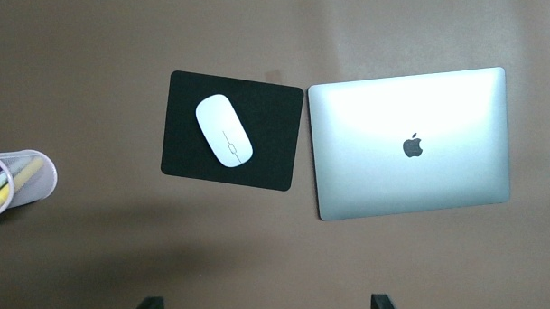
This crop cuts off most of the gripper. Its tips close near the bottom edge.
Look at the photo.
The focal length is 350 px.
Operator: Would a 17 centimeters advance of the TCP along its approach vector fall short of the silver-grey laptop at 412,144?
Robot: yes
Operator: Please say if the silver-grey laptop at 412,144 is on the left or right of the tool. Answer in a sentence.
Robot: The side of the gripper that the silver-grey laptop at 412,144 is on is the right.
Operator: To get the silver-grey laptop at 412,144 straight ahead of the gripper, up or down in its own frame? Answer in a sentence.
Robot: To aim directly at the silver-grey laptop at 412,144, the end effector must shift, in its own frame, up.
